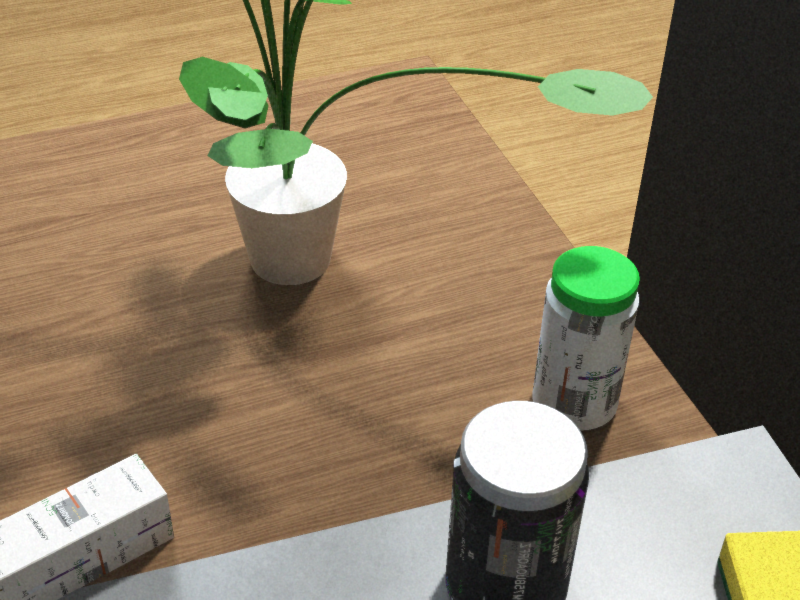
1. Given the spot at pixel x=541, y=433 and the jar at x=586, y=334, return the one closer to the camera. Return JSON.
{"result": "spot at pixel x=541, y=433"}
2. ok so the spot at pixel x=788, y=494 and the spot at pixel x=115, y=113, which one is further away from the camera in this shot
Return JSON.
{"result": "spot at pixel x=115, y=113"}
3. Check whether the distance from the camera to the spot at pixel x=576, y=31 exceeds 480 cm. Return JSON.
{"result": false}
